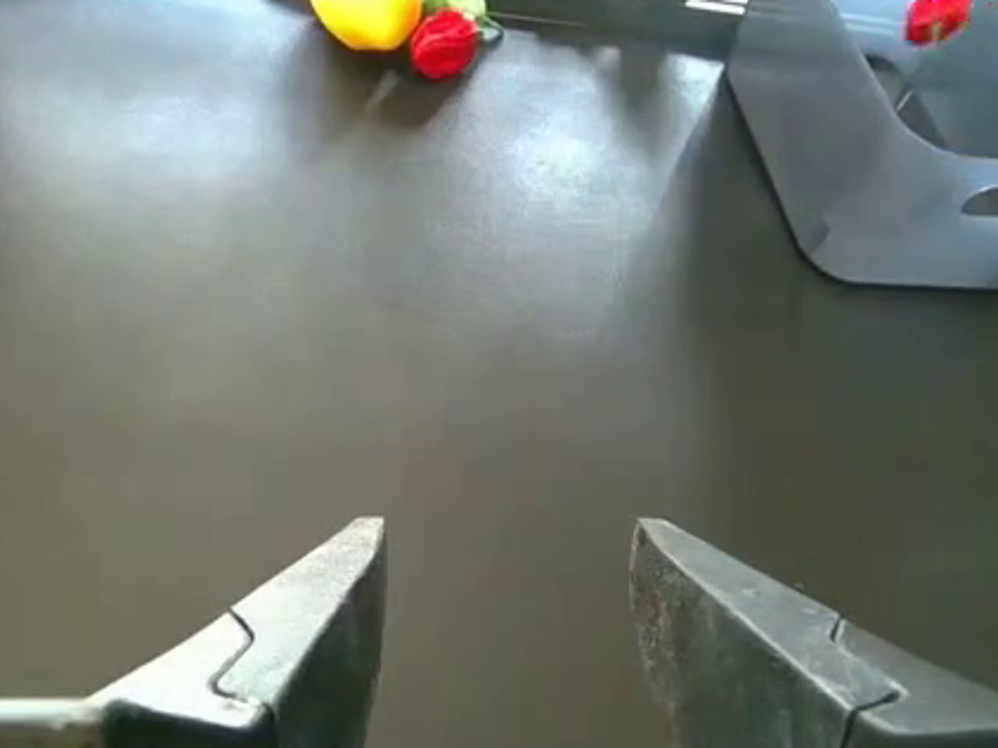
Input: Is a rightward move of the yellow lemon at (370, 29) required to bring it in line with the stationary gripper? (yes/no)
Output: yes
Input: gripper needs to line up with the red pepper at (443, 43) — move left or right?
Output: left
